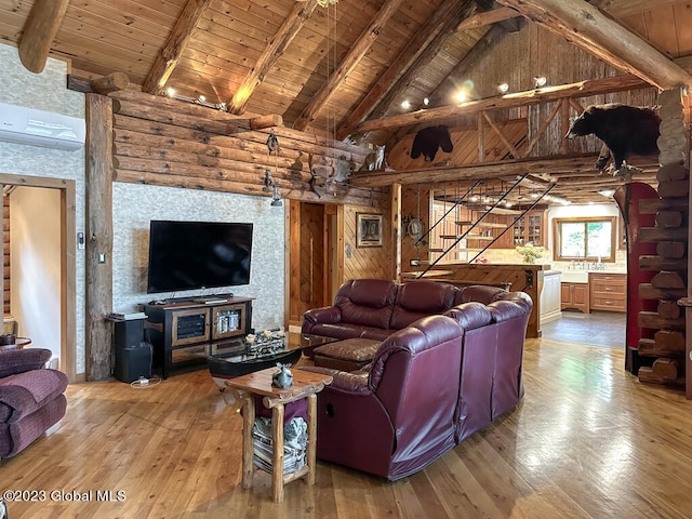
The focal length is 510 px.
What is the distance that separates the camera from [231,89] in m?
6.79

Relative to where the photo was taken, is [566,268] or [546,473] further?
[566,268]

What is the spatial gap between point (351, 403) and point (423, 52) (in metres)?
6.54

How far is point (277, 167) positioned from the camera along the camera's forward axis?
24.5 ft

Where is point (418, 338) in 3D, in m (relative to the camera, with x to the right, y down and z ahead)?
(0.42, 0.45, 2.89)

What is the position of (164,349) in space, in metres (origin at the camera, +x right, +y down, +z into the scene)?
(-1.92, 0.96, 5.39)

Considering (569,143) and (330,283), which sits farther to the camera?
(330,283)

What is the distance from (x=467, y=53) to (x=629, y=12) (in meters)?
4.87

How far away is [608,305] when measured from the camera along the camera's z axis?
1064 centimetres

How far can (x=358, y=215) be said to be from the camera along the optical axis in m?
9.20

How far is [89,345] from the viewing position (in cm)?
527

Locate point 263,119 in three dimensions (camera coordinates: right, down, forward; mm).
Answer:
(-1066, -1805, 6539)

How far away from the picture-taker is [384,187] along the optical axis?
9812 mm

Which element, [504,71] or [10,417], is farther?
[504,71]

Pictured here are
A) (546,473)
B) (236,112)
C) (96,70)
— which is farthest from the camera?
(236,112)

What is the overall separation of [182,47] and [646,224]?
214 inches

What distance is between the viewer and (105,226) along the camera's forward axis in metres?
5.37

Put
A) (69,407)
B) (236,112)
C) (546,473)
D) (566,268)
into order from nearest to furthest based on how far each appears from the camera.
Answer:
(546,473), (69,407), (236,112), (566,268)

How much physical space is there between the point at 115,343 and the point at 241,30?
3884 mm

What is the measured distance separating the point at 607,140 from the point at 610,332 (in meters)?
3.80

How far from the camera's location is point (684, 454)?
3.47 meters

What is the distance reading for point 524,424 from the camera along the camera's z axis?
13.2ft

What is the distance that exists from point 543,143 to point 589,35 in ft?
12.3
